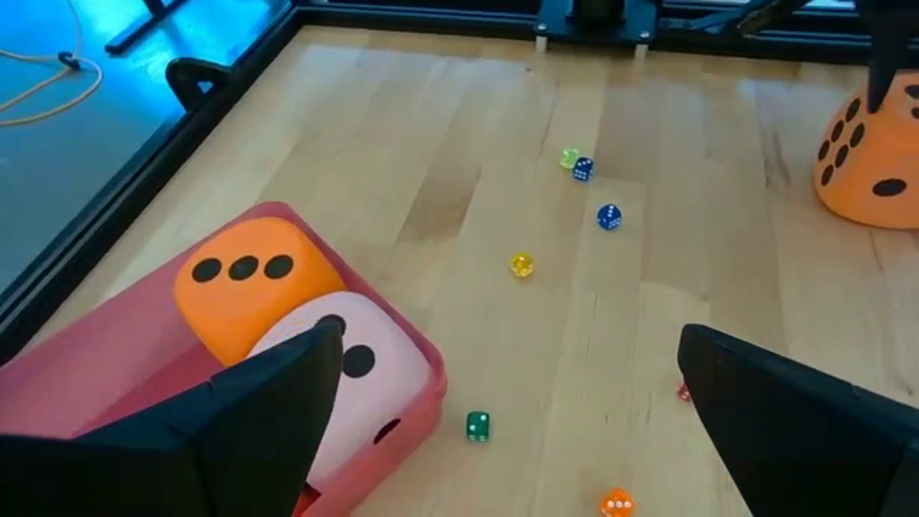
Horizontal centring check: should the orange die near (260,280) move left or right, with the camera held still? right
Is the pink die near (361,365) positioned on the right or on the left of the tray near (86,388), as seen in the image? right
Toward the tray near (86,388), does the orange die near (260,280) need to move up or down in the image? down
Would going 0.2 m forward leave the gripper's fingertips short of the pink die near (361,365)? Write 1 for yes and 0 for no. 0
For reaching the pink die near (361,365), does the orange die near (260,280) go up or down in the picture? down
